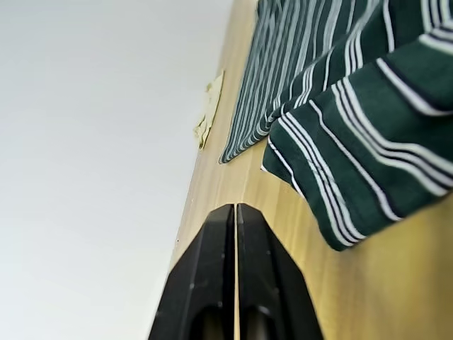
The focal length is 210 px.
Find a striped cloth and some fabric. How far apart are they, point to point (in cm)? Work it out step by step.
Striped cloth: at (348, 79), depth ~ 11.2 cm
Fabric: at (213, 95), depth ~ 56.1 cm
Offset across the image ~ 20.4 cm
Depth offset = 56.1 - 11.2 = 44.9 cm
Distance = sqrt(offset across the image**2 + depth offset**2) = sqrt(20.4**2 + 44.9**2) = 49.3 cm
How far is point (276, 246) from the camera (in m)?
0.068
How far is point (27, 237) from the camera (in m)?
0.517
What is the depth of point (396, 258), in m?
0.092
